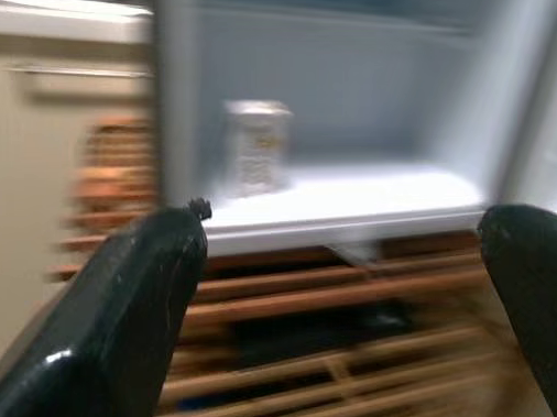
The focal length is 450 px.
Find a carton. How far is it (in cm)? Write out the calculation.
Position in the image: (257, 145)
Edge pixels: (255, 194), (259, 100)
Span in pixels = √((259 − 255)² + (194 − 100)²) = 94 px
True span ≈ 9.9 cm
Distance from the camera = focal length × true span ÷ span in pixels = 450 × 9.9 ÷ 94 = 47.4 cm
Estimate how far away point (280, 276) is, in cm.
42.9
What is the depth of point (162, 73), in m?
0.340
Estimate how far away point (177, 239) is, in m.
0.081
